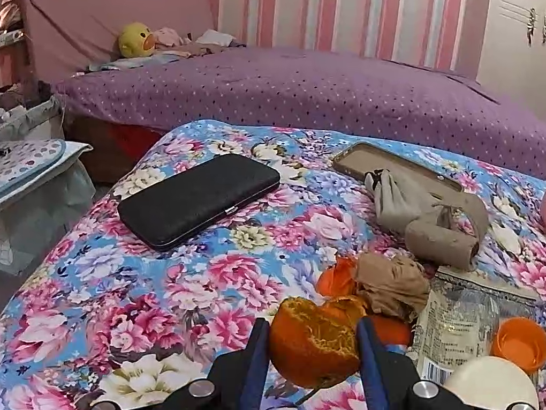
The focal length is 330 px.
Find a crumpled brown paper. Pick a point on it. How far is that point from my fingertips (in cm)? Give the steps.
Where the fingertips would meet: at (311, 332), depth ≈ 13.1 cm
Crumpled brown paper: at (393, 283), depth ≈ 19.0 cm
Ahead = object depth - fingertip depth = 19.0 - 13.1 = 5.9 cm
Right of the fingertips ≈ 4.8 cm
Down from the fingertips ≈ -1.3 cm
Total distance = √(ahead² + right² + down²) = √(5.9² + 4.8² + (-1.3)²) = 7.7 cm
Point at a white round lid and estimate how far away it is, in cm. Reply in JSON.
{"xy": [492, 382], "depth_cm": 14.7}
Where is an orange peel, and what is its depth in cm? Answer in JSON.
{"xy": [312, 348], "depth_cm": 10.2}
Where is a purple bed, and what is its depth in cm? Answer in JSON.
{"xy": [312, 88], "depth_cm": 93.1}
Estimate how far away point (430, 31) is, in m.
2.26
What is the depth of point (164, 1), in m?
1.68
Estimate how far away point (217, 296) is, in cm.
21.4
